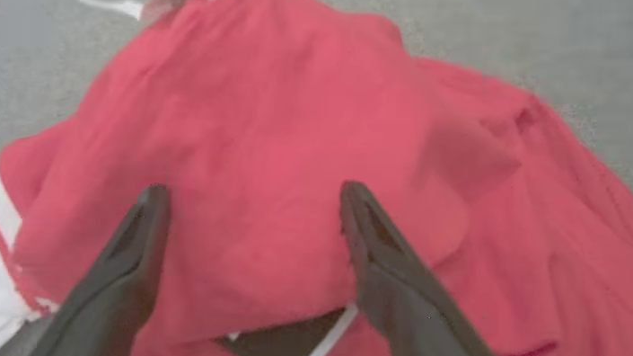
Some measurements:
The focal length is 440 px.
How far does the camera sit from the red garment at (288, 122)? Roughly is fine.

The camera is 12 cm from the red garment at (288, 122).

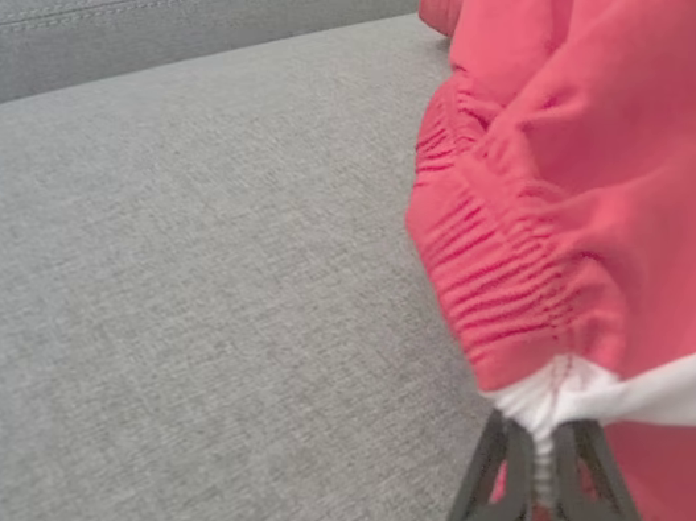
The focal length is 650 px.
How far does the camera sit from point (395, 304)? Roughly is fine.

The camera is 18 cm from point (395, 304).

